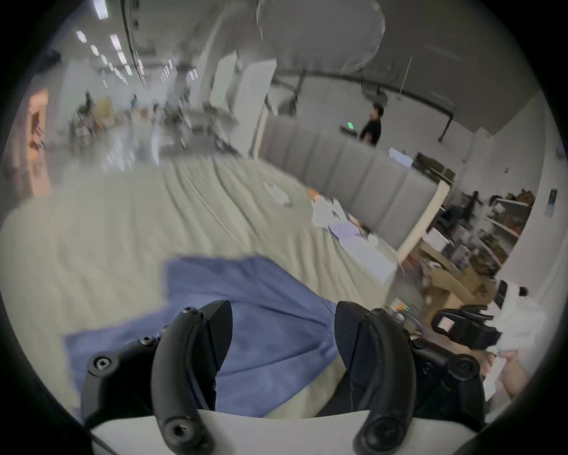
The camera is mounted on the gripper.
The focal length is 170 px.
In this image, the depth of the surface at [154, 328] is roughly 19.8 cm.
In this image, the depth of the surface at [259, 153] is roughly 116.6 cm.
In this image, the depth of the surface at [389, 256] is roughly 64.0 cm.
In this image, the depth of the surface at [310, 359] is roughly 22.6 cm.
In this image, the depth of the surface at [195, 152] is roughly 268.0 cm.
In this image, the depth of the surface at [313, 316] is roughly 30.6 cm.
